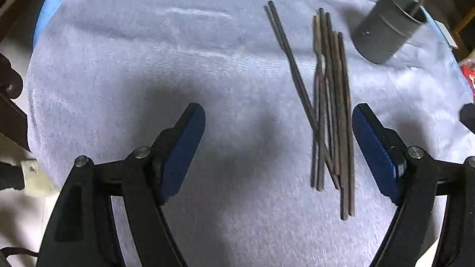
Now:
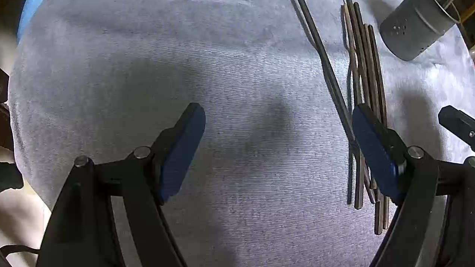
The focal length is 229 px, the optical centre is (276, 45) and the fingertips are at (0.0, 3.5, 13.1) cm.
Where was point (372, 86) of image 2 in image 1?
[337, 85]
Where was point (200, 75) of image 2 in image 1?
[185, 71]
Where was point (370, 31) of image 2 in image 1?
[339, 37]
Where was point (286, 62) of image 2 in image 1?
[258, 62]
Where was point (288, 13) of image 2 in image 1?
[263, 24]
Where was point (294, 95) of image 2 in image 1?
[263, 90]
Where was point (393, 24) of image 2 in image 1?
[362, 31]
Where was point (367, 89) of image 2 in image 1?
[332, 87]
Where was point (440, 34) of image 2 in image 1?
[408, 37]
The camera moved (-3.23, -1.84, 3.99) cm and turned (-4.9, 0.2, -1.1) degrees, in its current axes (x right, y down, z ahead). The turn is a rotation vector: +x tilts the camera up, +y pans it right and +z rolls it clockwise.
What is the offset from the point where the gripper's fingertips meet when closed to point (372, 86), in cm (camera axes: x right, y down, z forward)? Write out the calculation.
In image 1: (337, 85)
Lens distortion: too large to triangulate
Depth by eye: about 23.2 cm
Right of the camera: about 10.5 cm
Down from the camera: about 4.5 cm
Offset = (right, down, depth) - fingertips = (10.5, 4.5, 23.2) - (0.0, 3.5, 13.1) = (10.5, 1.0, 10.1) cm
Between the fingers? no
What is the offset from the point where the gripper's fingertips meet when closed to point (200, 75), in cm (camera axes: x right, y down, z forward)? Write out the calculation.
In image 1: (185, 71)
Lens distortion: small
Without the rotation = (185, 71) rotated by (4.9, -0.2, 1.1) degrees = (184, 50)
Disparity in y = 50 - 75 = -25 px
Pixels from centre = 50 - 45 = 5 px
Depth = (focal length * move down - pixels from centre * move ahead) / disparity = (229 * (-1.84) - 5 * 3.99) / (-25) = (-421.36 - 19.95) / (-25) = -441.31 / (-25) = 17.7 cm
Right of the camera: about -6.1 cm
Down from the camera: about 2.4 cm
Offset = (right, down, depth) - fingertips = (-6.1, 2.4, 17.7) - (0.0, 3.5, 13.1) = (-6.1, -1.1, 4.6) cm
Between the fingers? no
